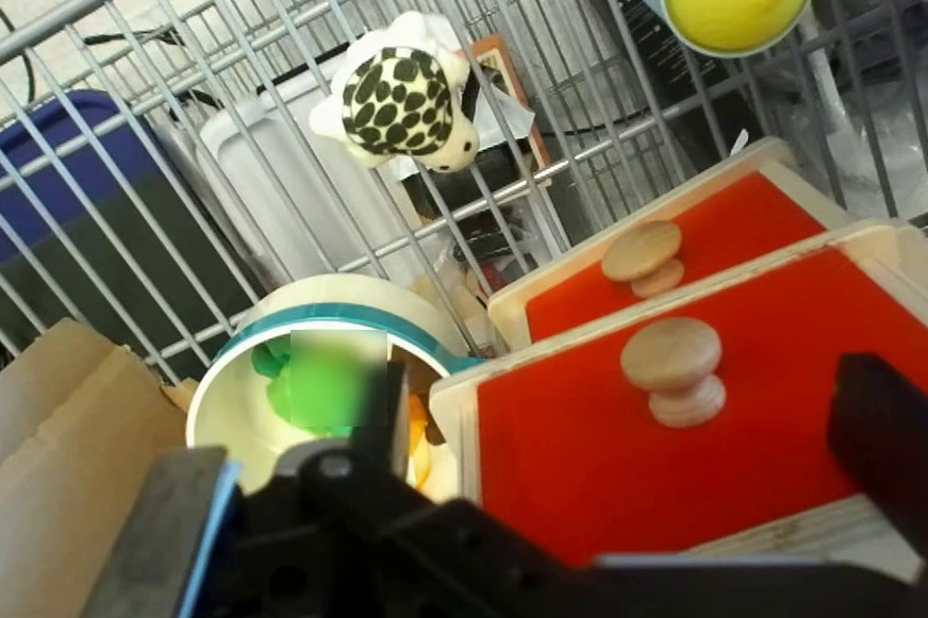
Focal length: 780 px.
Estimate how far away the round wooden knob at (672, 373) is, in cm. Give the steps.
True span ≈ 2.1 cm
Endpoints: (626, 378), (716, 369)
Span in the image = √((716 − 626)² + (378 − 369)²) = 90 px
Distance from the camera = focal length × true span / span in the image = 780 × 2.1 / 90 = 18.2 cm
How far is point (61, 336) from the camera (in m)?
0.354
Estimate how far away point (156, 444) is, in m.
0.372
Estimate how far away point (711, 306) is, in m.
0.227
